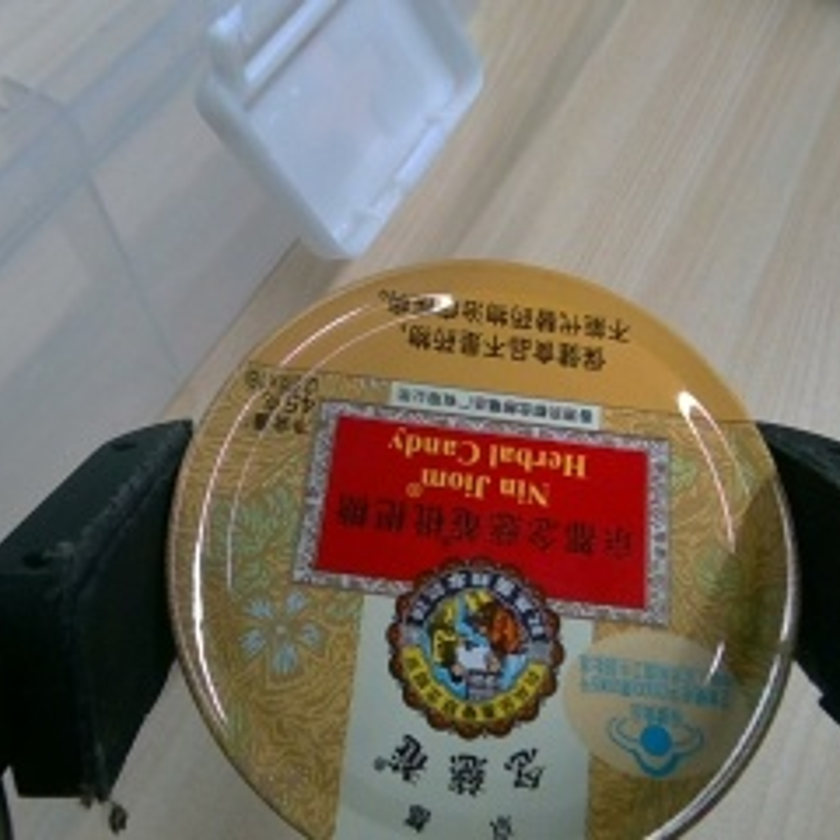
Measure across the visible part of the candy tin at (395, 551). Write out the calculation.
Actual size ≈ 6.4 cm
Opposite edges: (173, 551), (792, 551)
Size in the image = 792 - 173 = 619 px
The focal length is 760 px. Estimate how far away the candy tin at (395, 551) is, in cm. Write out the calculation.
Depth = focal length × actual size / size in the image = 760 × 6.4 / 619 = 7.9 cm
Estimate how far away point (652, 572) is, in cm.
7.6
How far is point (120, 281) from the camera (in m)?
0.23
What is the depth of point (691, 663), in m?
0.07
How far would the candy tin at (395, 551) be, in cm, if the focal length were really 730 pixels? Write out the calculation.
Depth = focal length × actual size / size in the image = 730 × 6.4 / 619 = 7.5 cm
